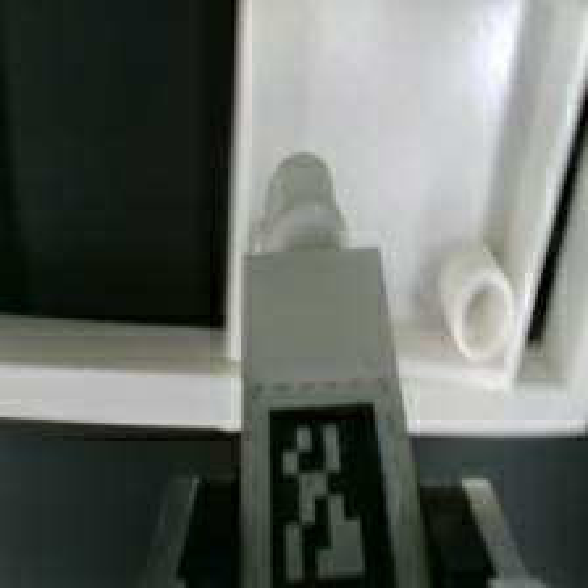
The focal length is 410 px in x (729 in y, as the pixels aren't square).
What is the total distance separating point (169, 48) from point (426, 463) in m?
0.22

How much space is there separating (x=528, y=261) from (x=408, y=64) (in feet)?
0.30

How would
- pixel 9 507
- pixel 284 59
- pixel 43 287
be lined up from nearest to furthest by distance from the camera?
pixel 284 59
pixel 43 287
pixel 9 507

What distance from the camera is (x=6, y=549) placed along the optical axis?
282mm

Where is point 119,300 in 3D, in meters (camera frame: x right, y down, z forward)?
(-0.103, 0.004, 0.240)

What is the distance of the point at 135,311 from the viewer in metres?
0.24

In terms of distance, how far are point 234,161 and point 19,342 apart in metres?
0.13

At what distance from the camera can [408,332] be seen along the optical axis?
24.2cm

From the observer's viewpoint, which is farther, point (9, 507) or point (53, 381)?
point (9, 507)

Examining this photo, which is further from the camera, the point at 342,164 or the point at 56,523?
the point at 56,523

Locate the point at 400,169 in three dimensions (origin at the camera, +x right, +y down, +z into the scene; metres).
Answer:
(0.056, -0.037, 0.228)

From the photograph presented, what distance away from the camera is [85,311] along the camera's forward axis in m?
0.24

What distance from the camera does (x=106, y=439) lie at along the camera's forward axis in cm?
26.3

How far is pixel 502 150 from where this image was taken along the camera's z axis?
0.746 feet

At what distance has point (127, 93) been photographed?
21.3 centimetres

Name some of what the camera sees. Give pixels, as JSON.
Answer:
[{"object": "tagged leg", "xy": [321, 447]}]

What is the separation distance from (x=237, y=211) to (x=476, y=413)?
152 mm

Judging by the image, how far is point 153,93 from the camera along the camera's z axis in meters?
0.21
